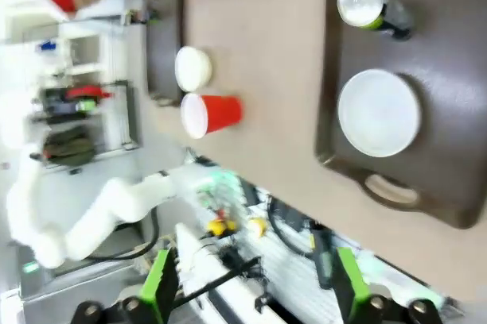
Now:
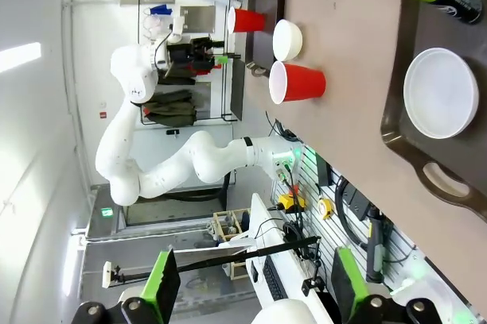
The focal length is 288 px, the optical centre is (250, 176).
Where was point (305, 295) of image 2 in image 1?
[260, 312]
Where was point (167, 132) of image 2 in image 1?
[70, 172]
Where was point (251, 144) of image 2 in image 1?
[167, 175]
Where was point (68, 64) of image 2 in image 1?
out of view
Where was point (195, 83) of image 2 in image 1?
[88, 117]
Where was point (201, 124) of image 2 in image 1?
[102, 158]
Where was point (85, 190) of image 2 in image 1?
[2, 248]
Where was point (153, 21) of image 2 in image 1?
[42, 57]
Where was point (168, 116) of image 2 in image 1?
[67, 156]
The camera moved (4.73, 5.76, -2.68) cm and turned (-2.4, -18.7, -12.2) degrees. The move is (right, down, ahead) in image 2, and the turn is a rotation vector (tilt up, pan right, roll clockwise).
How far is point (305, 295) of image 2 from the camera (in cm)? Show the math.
In image 1: (260, 312)
Lens distortion: too large to triangulate
Depth ≈ 100.3 cm
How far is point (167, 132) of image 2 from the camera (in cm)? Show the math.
In image 1: (70, 172)
Lens distortion: too large to triangulate
Depth ≈ 437.5 cm
